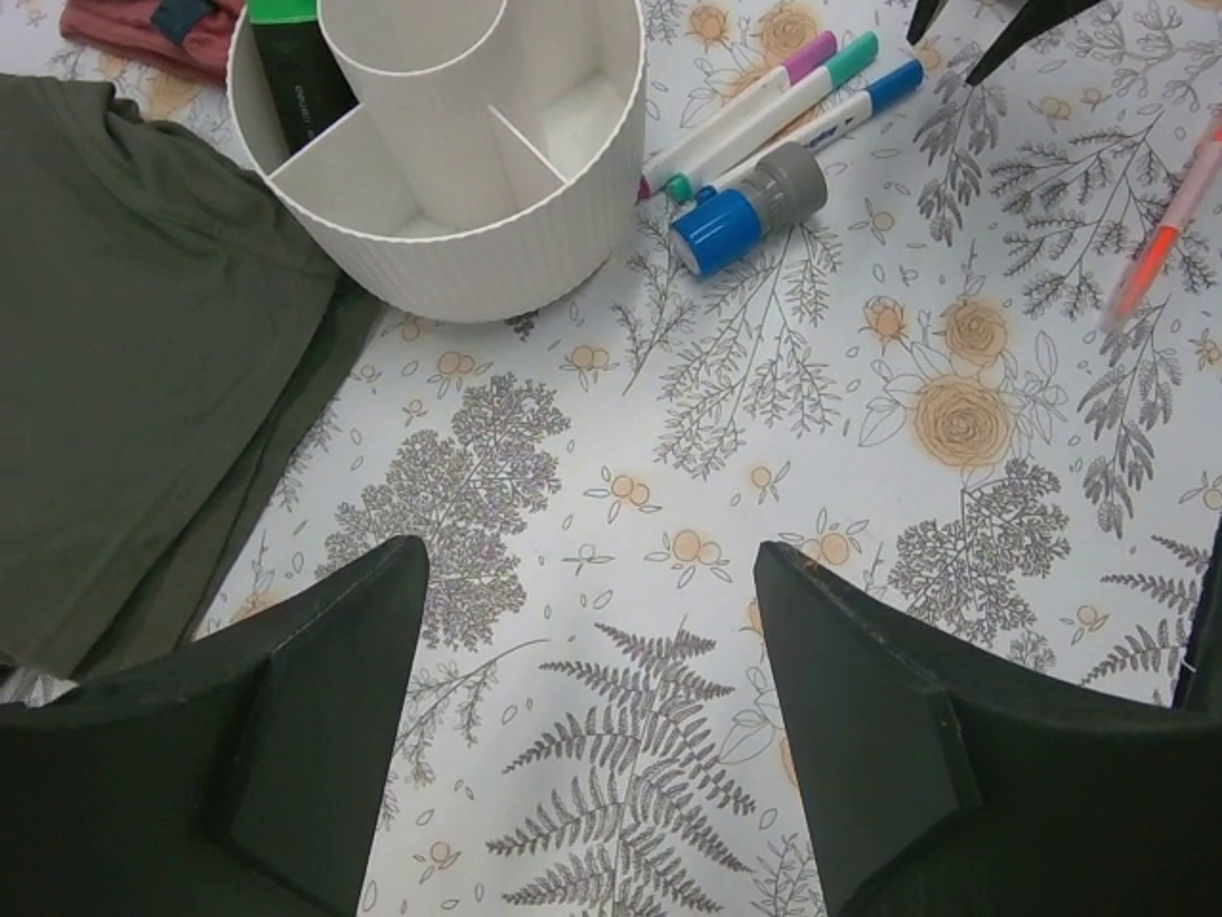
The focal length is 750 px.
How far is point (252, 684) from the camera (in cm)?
7.9
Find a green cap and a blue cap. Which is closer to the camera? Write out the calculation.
Green cap: at (860, 52), depth ≈ 34.7 cm
Blue cap: at (715, 234), depth ≈ 31.4 cm
Comparison: 31.4 < 34.7
Answer: blue cap
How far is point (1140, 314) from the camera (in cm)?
32.1
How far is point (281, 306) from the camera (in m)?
0.327
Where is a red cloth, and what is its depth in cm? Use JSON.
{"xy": [128, 39], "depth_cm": 36.6}
